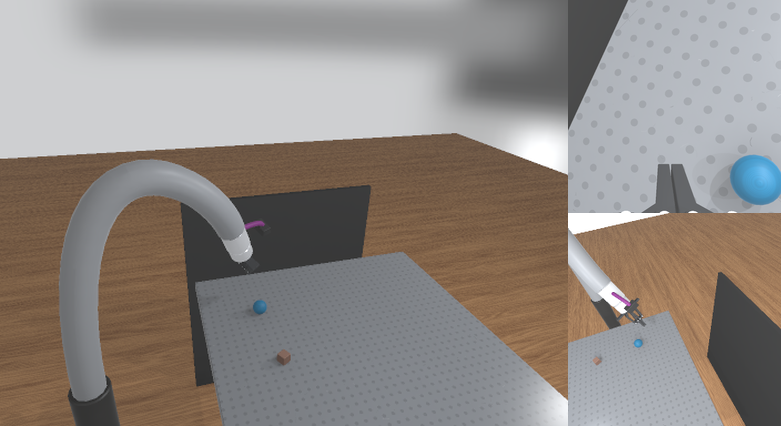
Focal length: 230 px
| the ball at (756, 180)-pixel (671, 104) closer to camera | the ball at (756, 180) |
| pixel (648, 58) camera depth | 27.0 cm |
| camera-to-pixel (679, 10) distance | 27.2 cm |
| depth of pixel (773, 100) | 24.2 cm |
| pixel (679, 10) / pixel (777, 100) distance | 14.2 cm |
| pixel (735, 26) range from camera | 25.9 cm |
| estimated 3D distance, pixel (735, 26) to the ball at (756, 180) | 15.6 cm |
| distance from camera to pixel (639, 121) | 26.1 cm |
